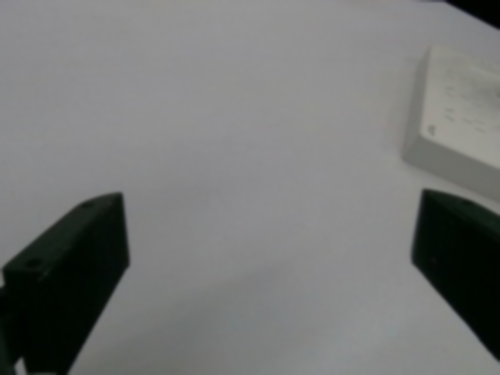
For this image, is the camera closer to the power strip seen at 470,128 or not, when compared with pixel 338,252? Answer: No.
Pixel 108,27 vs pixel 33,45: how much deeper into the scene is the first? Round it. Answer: 2 in.
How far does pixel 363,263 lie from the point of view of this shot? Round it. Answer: 7 in.
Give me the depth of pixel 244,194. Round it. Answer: 8 in.
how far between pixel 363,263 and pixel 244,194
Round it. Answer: 3 in.
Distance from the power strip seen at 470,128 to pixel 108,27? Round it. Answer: 12 in.
